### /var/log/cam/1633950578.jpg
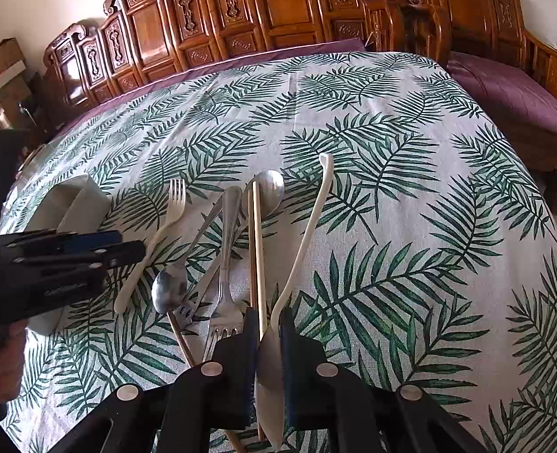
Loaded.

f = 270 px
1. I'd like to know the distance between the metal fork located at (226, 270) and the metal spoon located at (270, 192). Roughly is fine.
Roughly 8 cm.
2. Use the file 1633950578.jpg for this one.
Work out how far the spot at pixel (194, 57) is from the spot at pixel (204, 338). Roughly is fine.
Approximately 137 cm.
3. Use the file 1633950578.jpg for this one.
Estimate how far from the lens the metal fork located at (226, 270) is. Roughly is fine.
About 22 cm.
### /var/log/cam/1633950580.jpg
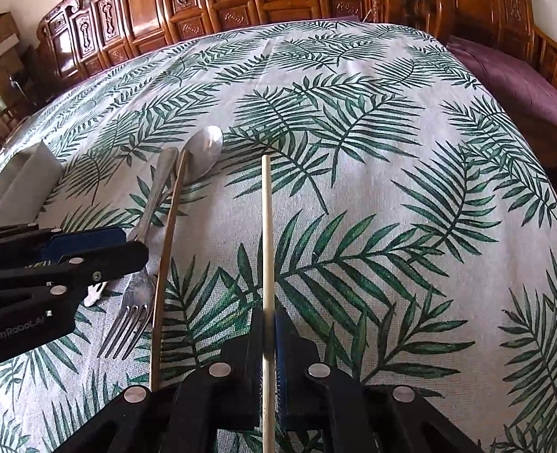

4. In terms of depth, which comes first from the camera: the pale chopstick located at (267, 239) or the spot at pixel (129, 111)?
It's the pale chopstick located at (267, 239).
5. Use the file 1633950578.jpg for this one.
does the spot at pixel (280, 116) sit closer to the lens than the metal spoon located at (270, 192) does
no
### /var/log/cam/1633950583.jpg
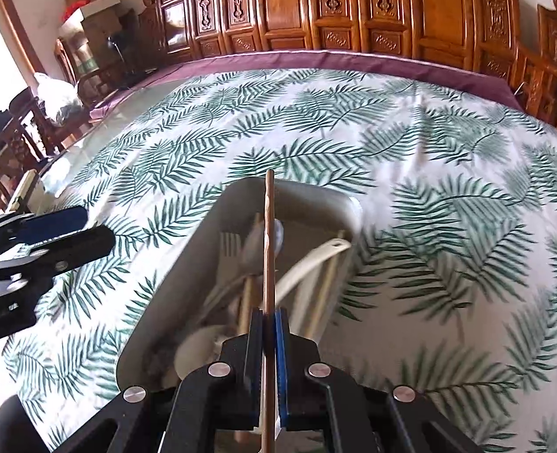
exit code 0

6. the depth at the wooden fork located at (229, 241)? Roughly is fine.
About 25 cm.
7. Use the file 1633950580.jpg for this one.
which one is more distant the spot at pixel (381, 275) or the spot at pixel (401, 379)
The spot at pixel (381, 275) is the more distant one.
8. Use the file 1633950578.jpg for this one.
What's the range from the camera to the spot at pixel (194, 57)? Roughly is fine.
The spot at pixel (194, 57) sits about 112 cm away.
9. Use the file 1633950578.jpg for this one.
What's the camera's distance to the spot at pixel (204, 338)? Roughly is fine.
It's about 18 cm away.
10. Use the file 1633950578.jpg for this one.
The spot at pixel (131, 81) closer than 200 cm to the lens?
yes
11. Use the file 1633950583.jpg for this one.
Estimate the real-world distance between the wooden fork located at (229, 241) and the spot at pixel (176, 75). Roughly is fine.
Approximately 132 cm.
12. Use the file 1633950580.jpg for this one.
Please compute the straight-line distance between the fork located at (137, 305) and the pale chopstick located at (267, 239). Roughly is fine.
About 9 cm.
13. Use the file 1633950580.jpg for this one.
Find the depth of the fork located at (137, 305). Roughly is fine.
Somewhere near 14 cm.
